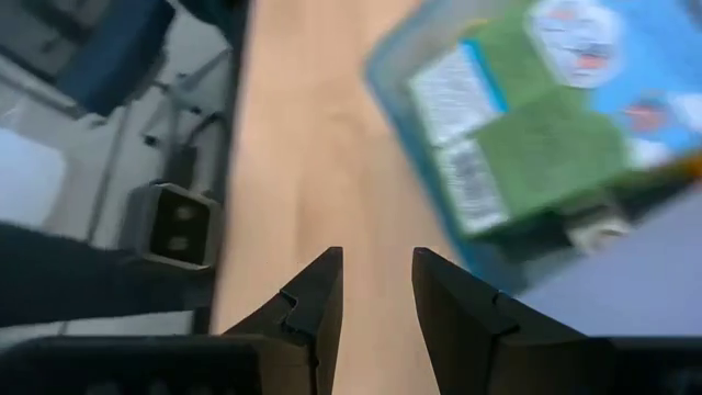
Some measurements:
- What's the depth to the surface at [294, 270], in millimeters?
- Roughly 194 mm.
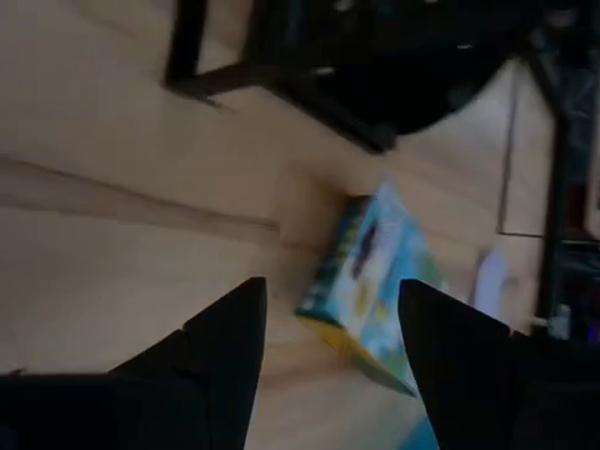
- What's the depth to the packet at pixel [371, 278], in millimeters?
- Roughly 182 mm.
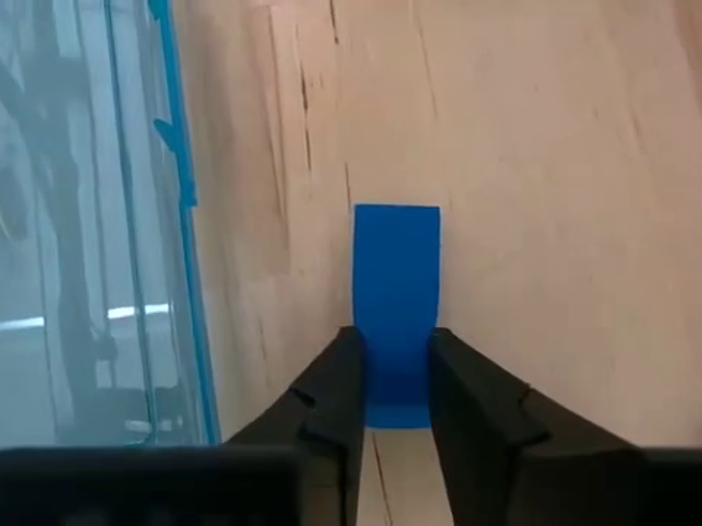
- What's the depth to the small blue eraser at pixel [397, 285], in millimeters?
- Roughly 93 mm.
